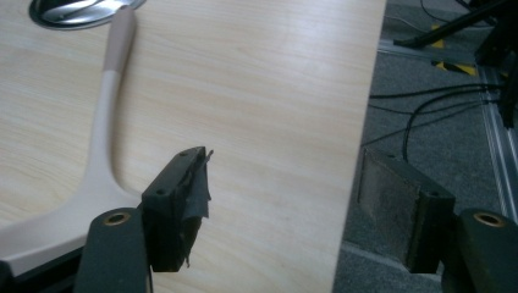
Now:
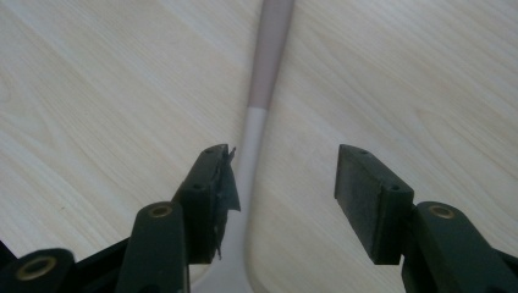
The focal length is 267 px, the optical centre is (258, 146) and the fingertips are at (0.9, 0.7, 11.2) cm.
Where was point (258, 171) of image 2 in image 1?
[117, 115]
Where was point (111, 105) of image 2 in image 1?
out of view
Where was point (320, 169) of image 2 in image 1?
[186, 104]
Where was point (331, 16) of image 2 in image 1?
[165, 23]
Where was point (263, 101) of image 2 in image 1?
[114, 66]
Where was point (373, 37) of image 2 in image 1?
[196, 24]
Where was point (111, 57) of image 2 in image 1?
out of view
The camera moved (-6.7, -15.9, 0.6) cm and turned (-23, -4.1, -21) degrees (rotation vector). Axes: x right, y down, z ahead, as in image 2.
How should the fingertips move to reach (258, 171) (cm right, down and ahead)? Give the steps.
Match in image 1: (117, 115)
Lens distortion: small
With the camera's turn undone = (117, 115) rotated by (23, 4.1, 21) degrees = (162, -56)
Disparity in y = -56 - 171 = -227 px
Pixels from centre = -56 - 146 = -202 px
Depth = (focal length * move down - pixels from centre * move ahead) / disparity = (267 * (-15.9) - (-202) * 0.6) / (-227) = (-4245.3 - (-121.2)) / (-227) = -4124.1 / (-227) = 18.2 cm
Right of the camera = (x - centre x) * depth / focal length = (258 - 258) * 18.2 / 267 = 0.0 cm
Down from the camera = (y - centre y) * depth / focal length = (171 - 146) * 18.2 / 267 = 1.7 cm
From the fingertips = (right, down, depth) - fingertips = (0.0, 1.7, 18.2) - (0.9, 0.7, 11.2) = (-0.9, 1.0, 7.0) cm
Would closing now pinch that exact spot? no
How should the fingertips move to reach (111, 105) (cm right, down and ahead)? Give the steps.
Match in image 1: out of view, so can't triangulate
Depth by eye: about 19.4 cm
Right of the camera = (x - centre x) * depth / focal length = (111 - 258) * 19.4 / 267 = -10.7 cm
Down from the camera = (y - centre y) * depth / focal length = (105 - 146) * 19.4 / 267 = -3.0 cm
From the fingertips = (right, down, depth) - fingertips = (-10.7, -3.0, 19.4) - (0.9, 0.7, 11.2) = (-11.6, -3.7, 8.2) cm
Would closing now pinch that exact spot? no
